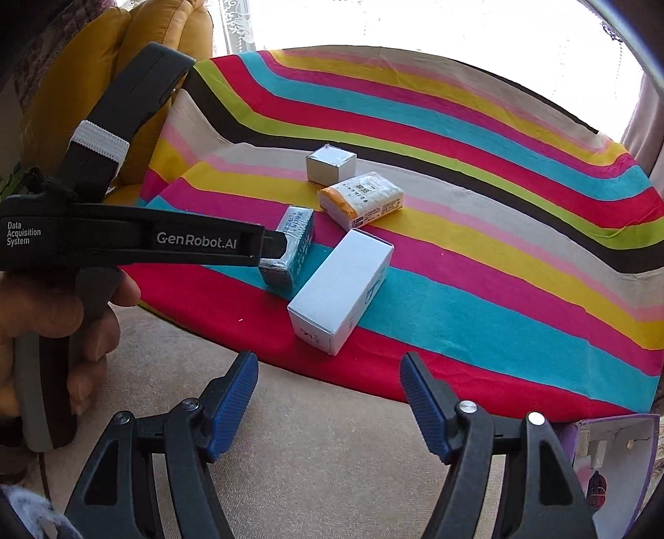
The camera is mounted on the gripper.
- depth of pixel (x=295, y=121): 15.4 in
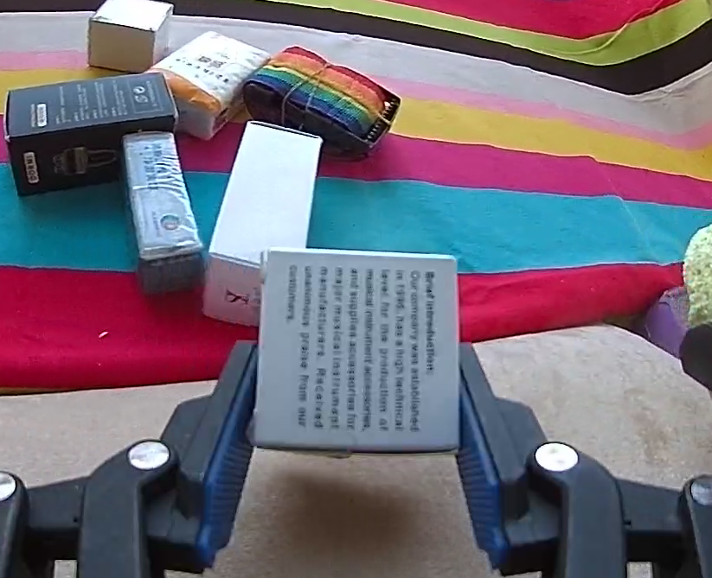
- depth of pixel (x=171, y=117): 8.9 in
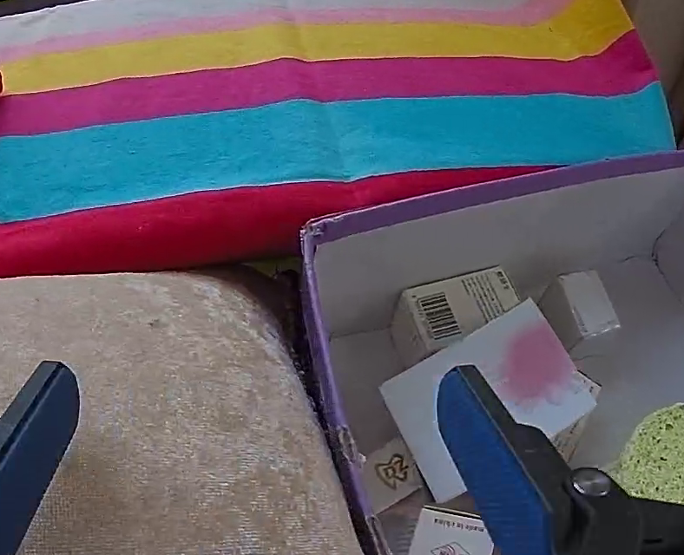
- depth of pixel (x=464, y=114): 11.4 in
